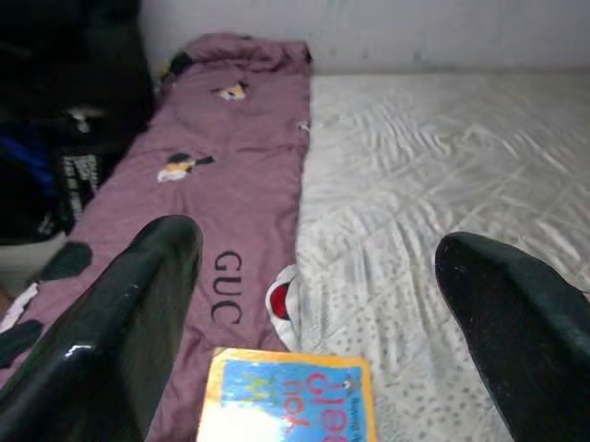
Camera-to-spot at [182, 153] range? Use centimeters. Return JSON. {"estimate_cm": 85.4}
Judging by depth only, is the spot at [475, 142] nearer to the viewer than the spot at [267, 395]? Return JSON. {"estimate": false}
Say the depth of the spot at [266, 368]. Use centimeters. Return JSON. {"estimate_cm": 42.4}
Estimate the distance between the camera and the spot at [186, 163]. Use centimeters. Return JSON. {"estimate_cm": 81.7}
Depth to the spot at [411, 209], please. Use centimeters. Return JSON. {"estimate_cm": 69.6}
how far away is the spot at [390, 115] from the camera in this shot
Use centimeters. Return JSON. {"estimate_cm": 102.8}
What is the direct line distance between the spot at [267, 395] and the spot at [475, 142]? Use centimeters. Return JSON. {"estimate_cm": 76.9}
